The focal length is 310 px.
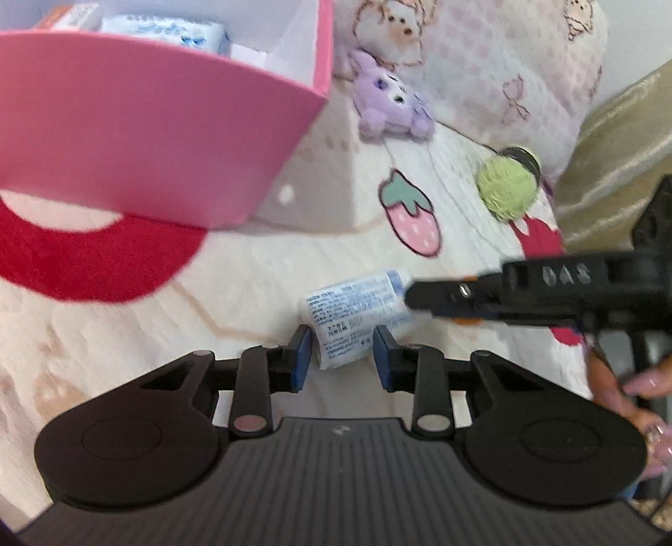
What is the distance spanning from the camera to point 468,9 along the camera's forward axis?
0.862ft

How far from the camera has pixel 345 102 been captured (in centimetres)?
27.9

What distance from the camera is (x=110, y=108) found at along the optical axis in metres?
0.08

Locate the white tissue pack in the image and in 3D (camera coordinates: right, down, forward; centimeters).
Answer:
(357, 318), at (0.9, 3.0, 16.0)

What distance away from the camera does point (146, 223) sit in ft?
0.49

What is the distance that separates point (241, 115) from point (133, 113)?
42mm

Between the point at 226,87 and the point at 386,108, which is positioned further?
the point at 386,108

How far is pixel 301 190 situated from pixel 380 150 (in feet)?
0.34

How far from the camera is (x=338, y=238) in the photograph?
21.7 cm

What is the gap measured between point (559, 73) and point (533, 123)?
0.349 feet

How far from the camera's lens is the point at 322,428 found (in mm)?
60

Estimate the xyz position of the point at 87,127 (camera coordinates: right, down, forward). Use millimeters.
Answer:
(-98, -51, 84)

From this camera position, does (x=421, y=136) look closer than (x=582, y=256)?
No

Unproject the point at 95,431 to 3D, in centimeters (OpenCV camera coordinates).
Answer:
(-5.4, 3.8, 4.6)

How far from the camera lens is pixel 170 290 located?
0.476 feet

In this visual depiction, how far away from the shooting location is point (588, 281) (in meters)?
0.09

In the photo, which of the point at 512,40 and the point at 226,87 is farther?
the point at 512,40

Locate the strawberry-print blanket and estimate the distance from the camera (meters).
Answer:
(251,294), 0.169 meters

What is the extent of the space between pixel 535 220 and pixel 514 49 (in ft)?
0.85
